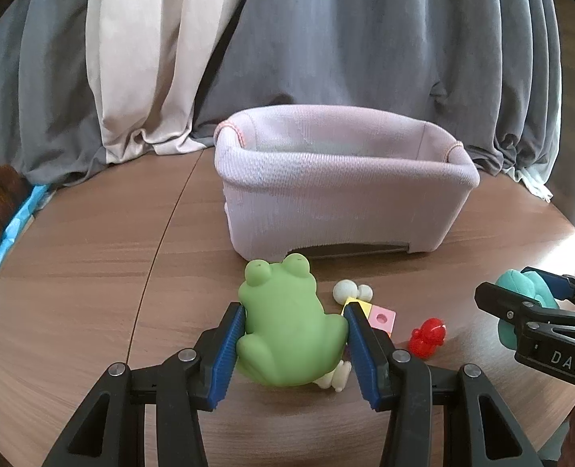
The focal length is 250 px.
Which one is less deep in the scene, the point at (437,299) or the point at (122,340)?
Answer: The point at (122,340) sits closer.
Which one is less deep in the scene, the point at (168,137) or the point at (425,358)?
Answer: The point at (425,358) sits closer.
Which one is less deep in the scene, the point at (462,203) or the point at (272,321)?
Answer: The point at (272,321) sits closer.
How far does the point at (276,228) lie from the point of view of this shot (cm)?
Answer: About 18.2cm from the camera.
